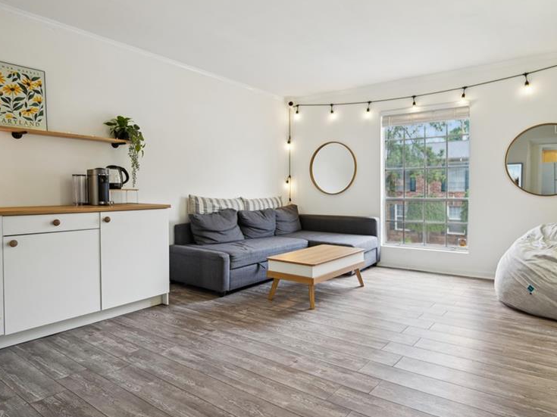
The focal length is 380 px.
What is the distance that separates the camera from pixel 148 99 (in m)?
4.35

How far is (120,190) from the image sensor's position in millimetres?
3778

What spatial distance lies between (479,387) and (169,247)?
3.29 m

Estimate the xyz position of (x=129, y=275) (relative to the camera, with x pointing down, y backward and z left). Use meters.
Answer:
(0.59, -3.44, 1.30)

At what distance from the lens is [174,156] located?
4656 millimetres

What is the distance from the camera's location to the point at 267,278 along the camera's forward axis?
15.2 ft

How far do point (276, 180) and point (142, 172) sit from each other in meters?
2.47

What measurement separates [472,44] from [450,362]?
128 inches

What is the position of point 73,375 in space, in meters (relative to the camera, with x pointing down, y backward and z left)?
(1.00, -2.36, 1.22)

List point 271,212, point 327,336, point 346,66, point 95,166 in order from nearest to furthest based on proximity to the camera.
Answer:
point 327,336
point 95,166
point 346,66
point 271,212

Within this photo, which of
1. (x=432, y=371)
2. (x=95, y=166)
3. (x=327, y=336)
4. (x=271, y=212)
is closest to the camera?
(x=432, y=371)

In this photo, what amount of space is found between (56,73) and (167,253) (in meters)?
1.94

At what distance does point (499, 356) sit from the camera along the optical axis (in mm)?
2482

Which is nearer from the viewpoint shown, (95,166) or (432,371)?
(432,371)

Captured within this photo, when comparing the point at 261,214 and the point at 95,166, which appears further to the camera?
the point at 261,214

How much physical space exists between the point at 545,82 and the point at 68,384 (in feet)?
17.3

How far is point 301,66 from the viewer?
4702mm

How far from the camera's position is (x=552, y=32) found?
359cm

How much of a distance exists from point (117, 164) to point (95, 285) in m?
1.41

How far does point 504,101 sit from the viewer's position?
4475mm

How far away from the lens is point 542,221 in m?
4.26

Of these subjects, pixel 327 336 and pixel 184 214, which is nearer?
pixel 327 336

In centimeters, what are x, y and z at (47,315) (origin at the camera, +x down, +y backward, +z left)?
(79, -292, 170)
